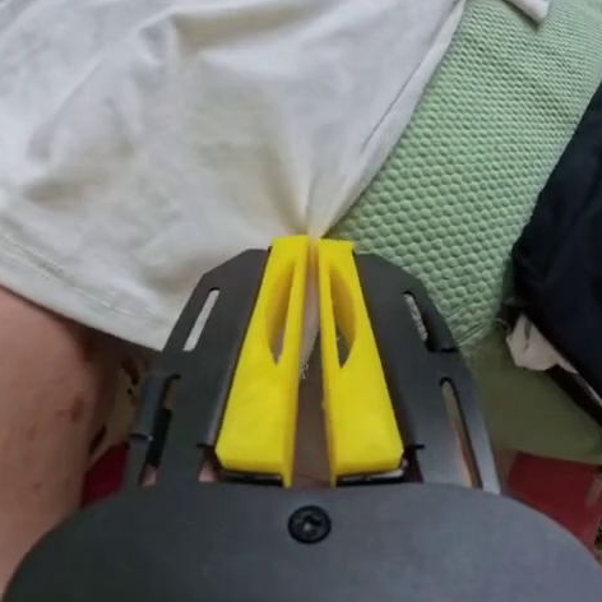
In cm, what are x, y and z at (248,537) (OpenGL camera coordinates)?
(-0.8, -3.6, -4.8)

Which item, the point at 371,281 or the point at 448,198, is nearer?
the point at 371,281

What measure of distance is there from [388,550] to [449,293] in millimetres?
168

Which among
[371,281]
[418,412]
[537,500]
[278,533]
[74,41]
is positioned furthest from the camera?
[537,500]

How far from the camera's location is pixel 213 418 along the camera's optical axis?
0.228 feet

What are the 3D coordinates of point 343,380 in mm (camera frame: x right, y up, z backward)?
(9, -17, -77)

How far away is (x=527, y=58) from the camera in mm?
199

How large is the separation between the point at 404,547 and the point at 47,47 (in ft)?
0.955

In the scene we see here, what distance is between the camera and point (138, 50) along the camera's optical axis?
0.161 meters

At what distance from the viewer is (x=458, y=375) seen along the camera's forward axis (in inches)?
2.94

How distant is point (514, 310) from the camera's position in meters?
0.187

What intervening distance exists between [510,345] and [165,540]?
0.679ft

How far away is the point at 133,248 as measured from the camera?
16.5 cm

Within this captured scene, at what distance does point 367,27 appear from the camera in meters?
0.176

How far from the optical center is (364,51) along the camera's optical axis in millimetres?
175

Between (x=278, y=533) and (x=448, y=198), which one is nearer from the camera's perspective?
(x=278, y=533)

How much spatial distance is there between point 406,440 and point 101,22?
0.266 m

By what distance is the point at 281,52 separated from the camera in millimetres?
168

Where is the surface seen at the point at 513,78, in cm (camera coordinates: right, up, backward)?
(15.4, 15.7, -19.6)

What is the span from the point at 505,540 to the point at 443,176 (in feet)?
0.606

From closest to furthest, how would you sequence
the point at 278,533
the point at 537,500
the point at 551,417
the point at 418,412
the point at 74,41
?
the point at 278,533 → the point at 418,412 → the point at 74,41 → the point at 551,417 → the point at 537,500

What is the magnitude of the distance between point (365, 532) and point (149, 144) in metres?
0.185

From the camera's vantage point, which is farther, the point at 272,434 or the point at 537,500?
the point at 537,500
